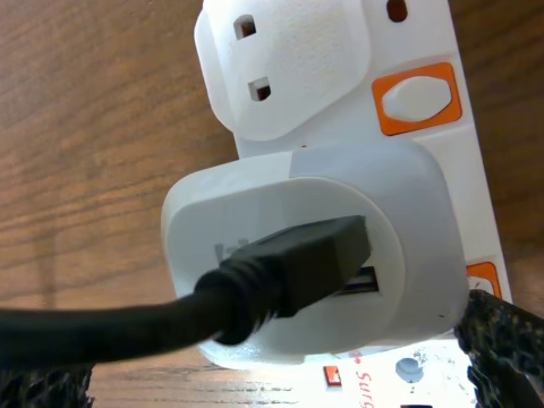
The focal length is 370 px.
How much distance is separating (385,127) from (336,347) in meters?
0.056

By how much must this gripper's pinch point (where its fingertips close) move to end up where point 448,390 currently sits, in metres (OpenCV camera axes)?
(0.051, 0.016, 0.006)

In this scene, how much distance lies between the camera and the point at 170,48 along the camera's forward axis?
14.5 centimetres

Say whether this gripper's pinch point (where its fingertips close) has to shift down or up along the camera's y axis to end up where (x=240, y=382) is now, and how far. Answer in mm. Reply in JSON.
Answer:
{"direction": "down", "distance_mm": 41}

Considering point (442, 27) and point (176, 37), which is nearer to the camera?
point (442, 27)

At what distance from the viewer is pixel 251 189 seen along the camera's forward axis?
76 millimetres

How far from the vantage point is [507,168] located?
112 millimetres

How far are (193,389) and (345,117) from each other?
13.5 cm

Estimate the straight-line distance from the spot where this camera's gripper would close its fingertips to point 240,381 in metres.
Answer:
0.072

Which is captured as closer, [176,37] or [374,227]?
[374,227]

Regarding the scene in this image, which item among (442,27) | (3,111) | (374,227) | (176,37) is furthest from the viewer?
(3,111)

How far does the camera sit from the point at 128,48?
15.1 centimetres

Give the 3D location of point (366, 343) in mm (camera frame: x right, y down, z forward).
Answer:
(19, 28, 73)

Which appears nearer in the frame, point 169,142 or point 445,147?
point 445,147

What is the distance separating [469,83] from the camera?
0.369ft

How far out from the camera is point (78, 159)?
0.167 metres

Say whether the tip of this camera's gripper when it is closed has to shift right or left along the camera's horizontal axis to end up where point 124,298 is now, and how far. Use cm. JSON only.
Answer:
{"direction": "left", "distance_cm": 6.6}

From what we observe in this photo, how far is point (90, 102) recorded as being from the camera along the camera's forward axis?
0.161m

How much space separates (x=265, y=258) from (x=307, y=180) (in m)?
0.032

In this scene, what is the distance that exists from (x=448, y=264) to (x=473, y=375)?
0.036 metres

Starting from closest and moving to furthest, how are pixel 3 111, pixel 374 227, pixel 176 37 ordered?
1. pixel 374 227
2. pixel 176 37
3. pixel 3 111

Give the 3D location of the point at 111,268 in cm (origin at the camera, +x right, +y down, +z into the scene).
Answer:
(-7.5, 3.0, 16.9)

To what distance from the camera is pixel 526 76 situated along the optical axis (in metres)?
0.108

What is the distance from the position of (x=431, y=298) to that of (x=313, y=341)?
0.081 feet

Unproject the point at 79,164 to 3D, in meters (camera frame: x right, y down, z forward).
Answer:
(-0.089, -0.018, 0.167)

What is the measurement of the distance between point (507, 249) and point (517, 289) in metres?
0.013

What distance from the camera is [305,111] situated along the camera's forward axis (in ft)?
0.326
